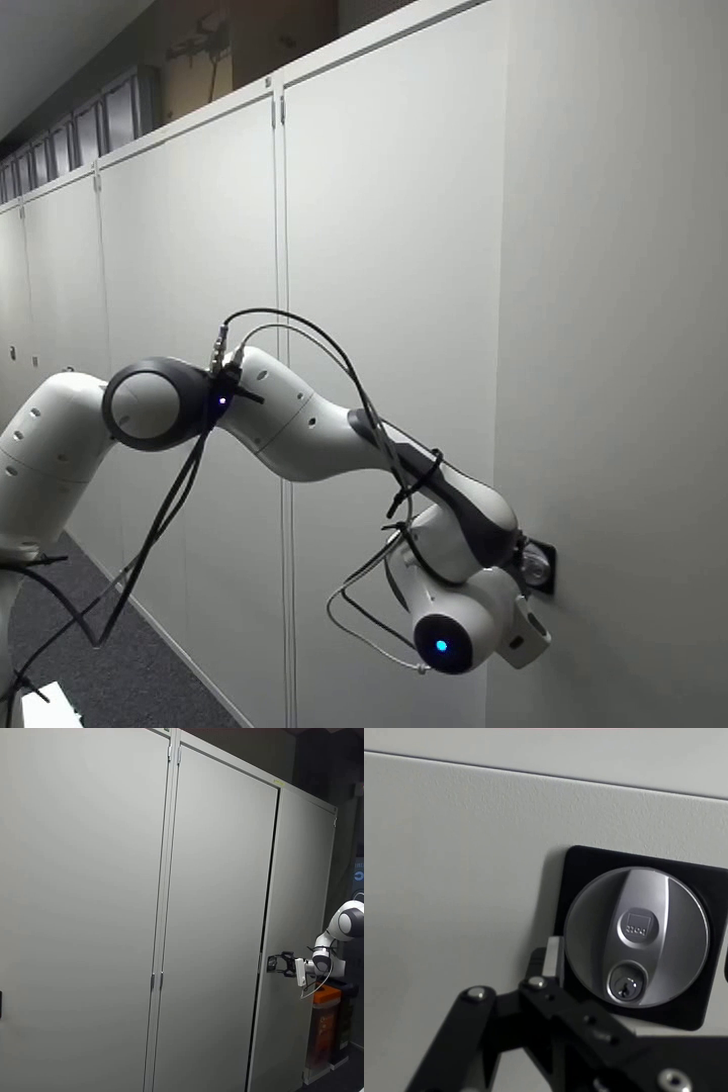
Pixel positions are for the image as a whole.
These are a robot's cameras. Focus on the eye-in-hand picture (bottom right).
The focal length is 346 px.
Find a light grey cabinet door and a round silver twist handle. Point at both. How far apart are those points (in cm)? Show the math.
Light grey cabinet door: at (410, 879), depth: about 20.1 cm
Round silver twist handle: at (637, 936), depth: about 17.1 cm
Gap across the image: about 13.0 cm
Depth gap = 20.1 - 17.1 = 3.0 cm
Straight-line distance = sqrt(gap across the image^2 + depth gap^2) = sqrt(13.0^2 + 3.0^2) = 13.3 cm
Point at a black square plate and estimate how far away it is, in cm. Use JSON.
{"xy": [716, 879], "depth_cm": 17.2}
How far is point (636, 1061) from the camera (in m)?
0.077
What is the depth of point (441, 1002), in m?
0.208
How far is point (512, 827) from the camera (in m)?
0.188
